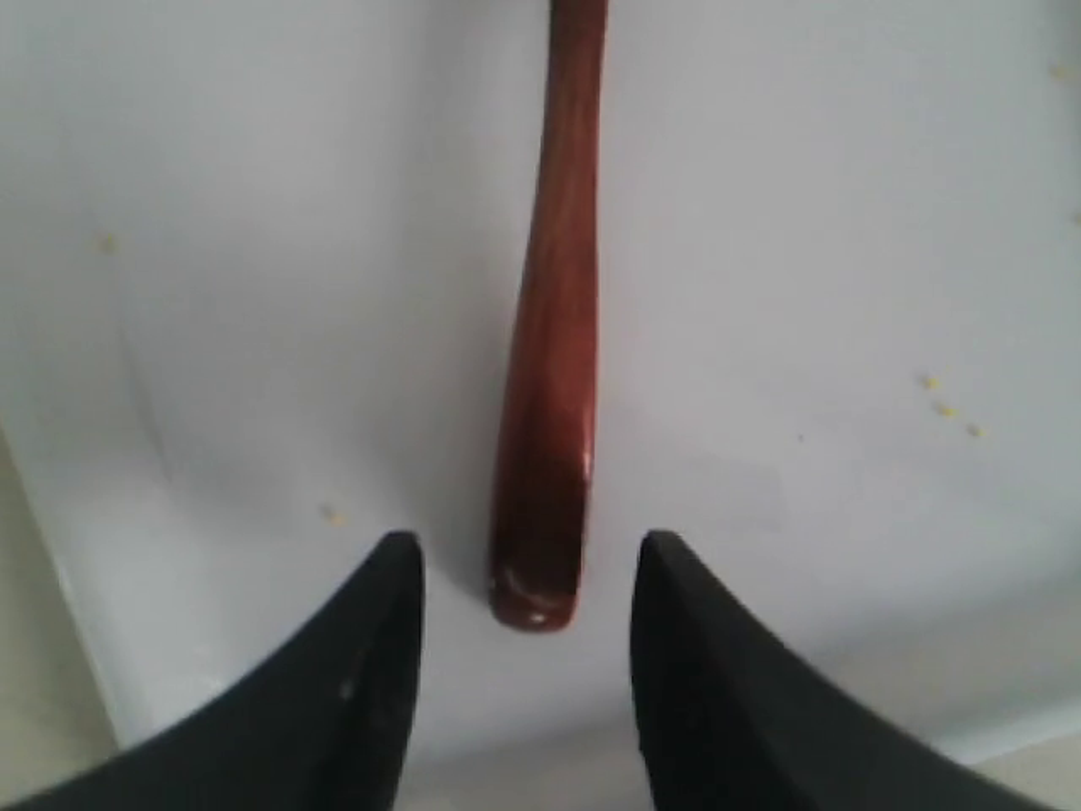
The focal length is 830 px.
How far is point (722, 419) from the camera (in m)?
0.138
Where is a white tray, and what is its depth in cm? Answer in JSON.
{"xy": [845, 254], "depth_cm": 13.7}
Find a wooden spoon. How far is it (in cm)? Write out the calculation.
Location: (556, 389)
Edge pixels: (517, 311), (598, 319)
Size in the image = √((598 − 517)² + (319 − 311)²) = 81 px
Actual size ≈ 1.2 cm
Distance from the camera = focal length × actual size / size in the image = 830 × 1.2 / 81 = 12.3 cm
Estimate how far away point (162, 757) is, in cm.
6.5
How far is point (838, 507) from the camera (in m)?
0.140
